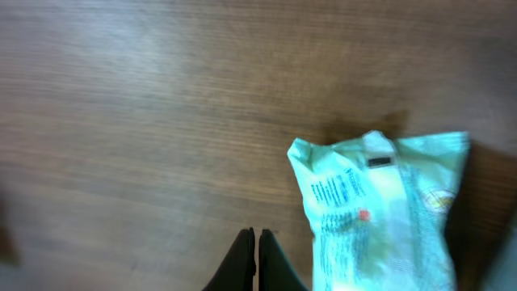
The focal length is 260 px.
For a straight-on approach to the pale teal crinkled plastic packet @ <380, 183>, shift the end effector 5.4 cm right and 0.9 cm up.
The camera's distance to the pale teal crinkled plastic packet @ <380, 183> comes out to 11.4 cm.
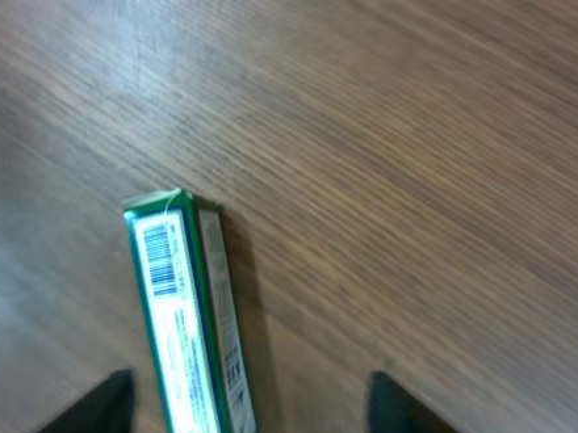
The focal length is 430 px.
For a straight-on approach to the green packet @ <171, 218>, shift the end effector 2.5 cm left and 2.0 cm up.
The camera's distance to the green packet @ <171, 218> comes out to 13.5 cm.
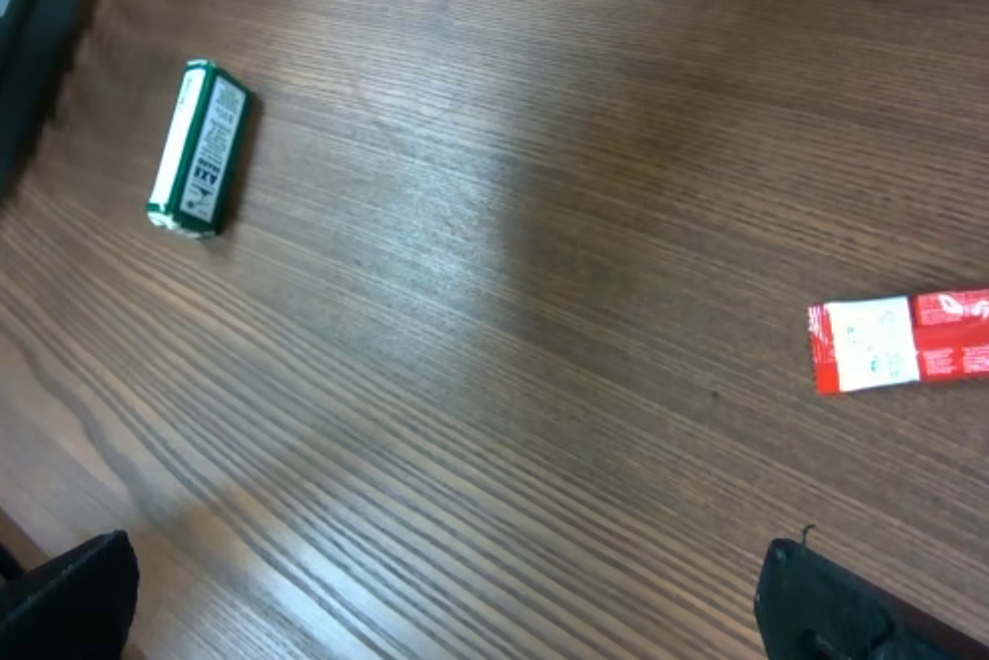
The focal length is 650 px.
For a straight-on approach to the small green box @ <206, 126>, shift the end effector 14.3 cm left and 2.4 cm up.
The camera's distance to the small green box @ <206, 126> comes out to 37.7 cm.
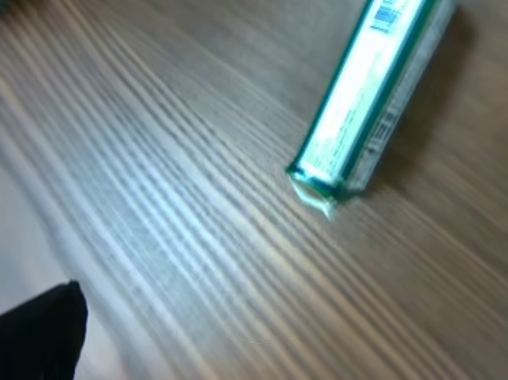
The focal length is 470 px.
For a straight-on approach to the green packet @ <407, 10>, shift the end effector 3.5 cm right and 4.3 cm up.
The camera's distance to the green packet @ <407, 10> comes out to 16.7 cm.
